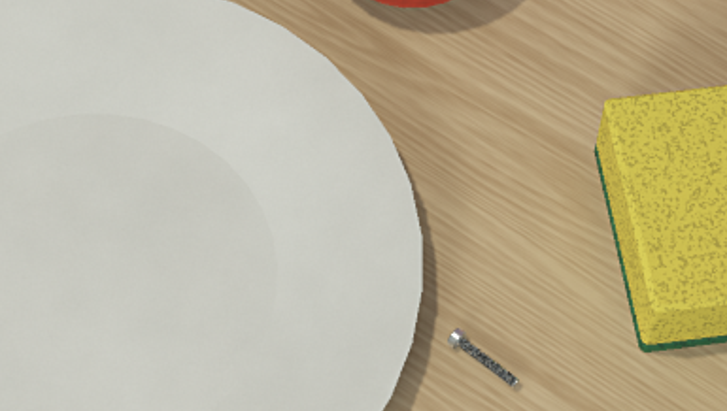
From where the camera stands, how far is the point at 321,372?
62.8 cm

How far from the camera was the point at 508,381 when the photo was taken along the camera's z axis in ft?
2.082

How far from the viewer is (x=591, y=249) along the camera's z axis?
0.665 metres

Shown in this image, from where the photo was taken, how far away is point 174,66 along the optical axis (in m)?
0.692

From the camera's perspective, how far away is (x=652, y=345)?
64.0 cm

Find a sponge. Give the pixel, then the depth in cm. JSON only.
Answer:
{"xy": [701, 217], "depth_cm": 63.1}

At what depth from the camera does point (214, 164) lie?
67.9cm

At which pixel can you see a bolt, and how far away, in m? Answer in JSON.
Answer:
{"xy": [480, 355], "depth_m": 0.639}

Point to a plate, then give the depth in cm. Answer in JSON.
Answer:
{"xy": [72, 287], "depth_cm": 65.4}
